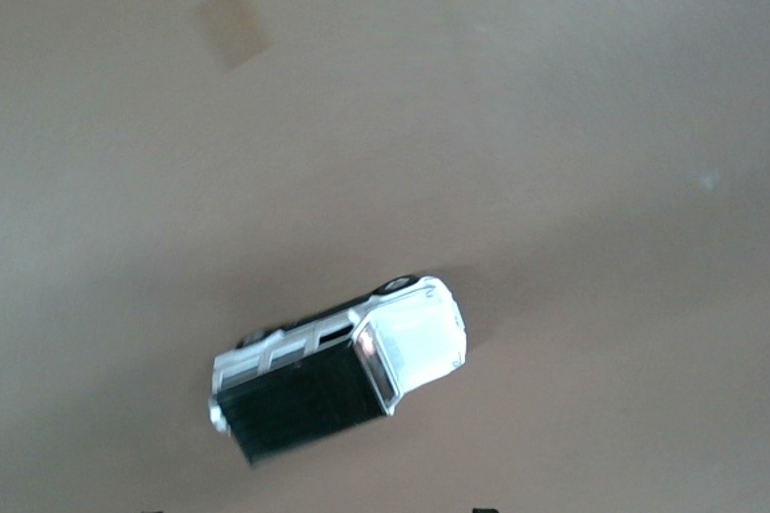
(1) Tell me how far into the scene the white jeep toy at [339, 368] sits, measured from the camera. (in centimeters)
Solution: The camera is 23.7 centimeters from the white jeep toy at [339, 368].
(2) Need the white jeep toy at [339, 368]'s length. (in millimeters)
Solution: Around 133 millimeters long.
